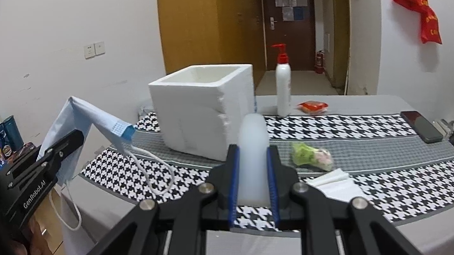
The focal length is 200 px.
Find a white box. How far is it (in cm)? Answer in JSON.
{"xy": [201, 103], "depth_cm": 34.2}
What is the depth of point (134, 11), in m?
1.228
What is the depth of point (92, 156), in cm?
89.6
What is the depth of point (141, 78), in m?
1.407
